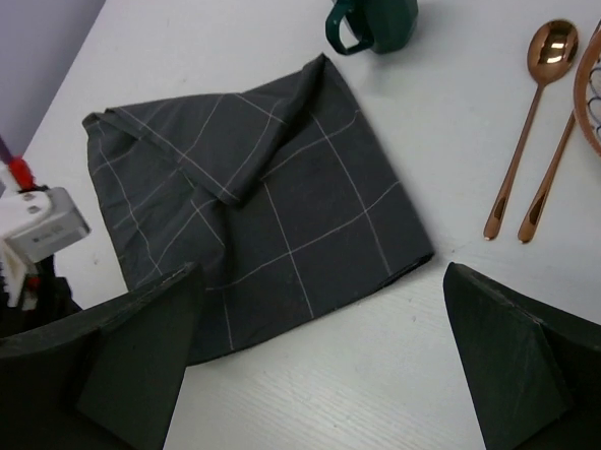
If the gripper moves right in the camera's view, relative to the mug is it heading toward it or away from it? toward it
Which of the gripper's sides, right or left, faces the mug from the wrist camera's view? right
